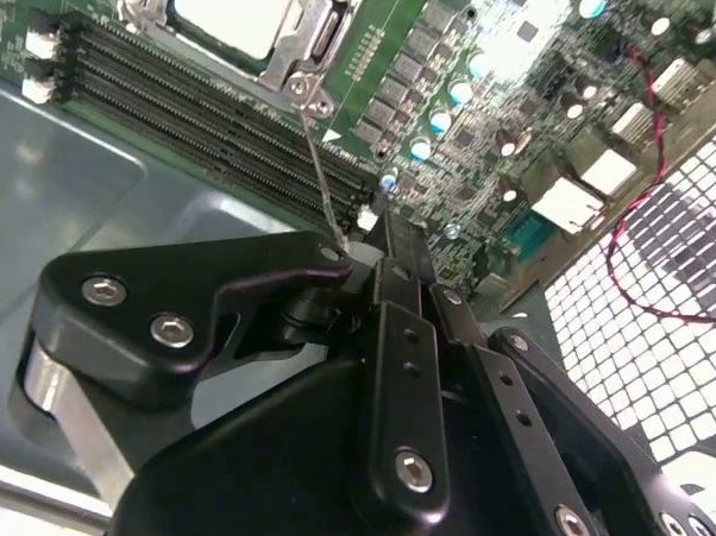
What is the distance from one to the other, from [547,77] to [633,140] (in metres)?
0.041

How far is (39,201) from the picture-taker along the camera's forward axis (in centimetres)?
18.0

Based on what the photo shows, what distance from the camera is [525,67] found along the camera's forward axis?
18.3 centimetres

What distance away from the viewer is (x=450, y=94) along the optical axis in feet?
0.611

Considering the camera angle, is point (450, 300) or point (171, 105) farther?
point (171, 105)

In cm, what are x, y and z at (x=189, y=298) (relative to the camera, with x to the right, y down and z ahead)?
(-2.8, 0.5, 7.8)

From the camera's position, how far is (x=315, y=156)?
0.212 meters

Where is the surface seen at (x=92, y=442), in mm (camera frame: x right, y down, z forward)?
(-38, 25, 67)

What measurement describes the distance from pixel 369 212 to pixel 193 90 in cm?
9.3

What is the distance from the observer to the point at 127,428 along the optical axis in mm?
65

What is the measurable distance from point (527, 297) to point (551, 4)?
0.117 metres

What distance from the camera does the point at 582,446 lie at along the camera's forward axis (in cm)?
9.6

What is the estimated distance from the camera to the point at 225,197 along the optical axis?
0.767 ft

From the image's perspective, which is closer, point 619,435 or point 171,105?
point 619,435

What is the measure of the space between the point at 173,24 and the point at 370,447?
186mm

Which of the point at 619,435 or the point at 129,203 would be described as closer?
the point at 619,435

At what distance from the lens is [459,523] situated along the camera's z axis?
0.066 metres

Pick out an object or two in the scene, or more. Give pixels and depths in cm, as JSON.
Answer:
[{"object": "perforated panel", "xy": [664, 277], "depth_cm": 14.7}]
